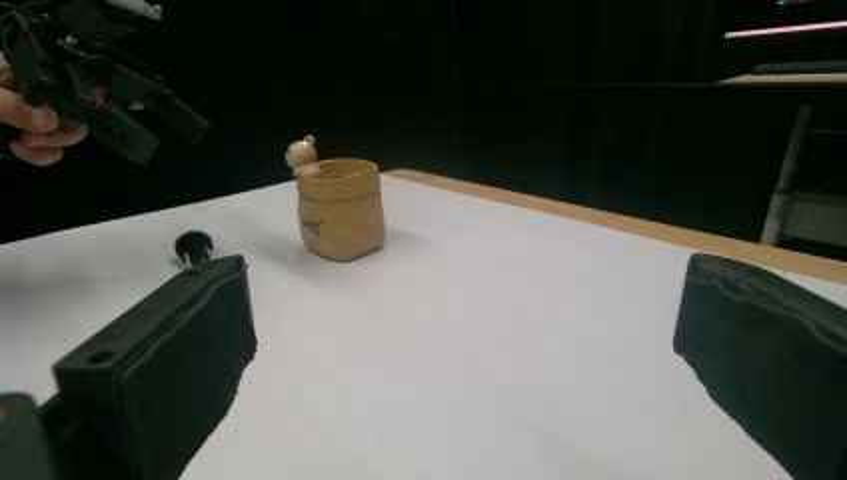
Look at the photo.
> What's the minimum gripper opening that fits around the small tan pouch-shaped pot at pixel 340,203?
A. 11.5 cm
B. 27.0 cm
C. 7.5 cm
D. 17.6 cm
C
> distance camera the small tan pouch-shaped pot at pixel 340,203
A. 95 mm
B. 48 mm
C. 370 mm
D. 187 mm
C
